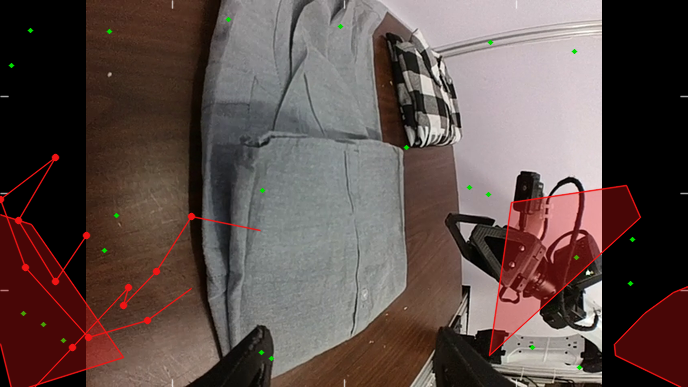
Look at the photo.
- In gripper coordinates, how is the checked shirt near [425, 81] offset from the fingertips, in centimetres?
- Right by 12.0 cm; up by 10.1 cm; forward by 40.4 cm
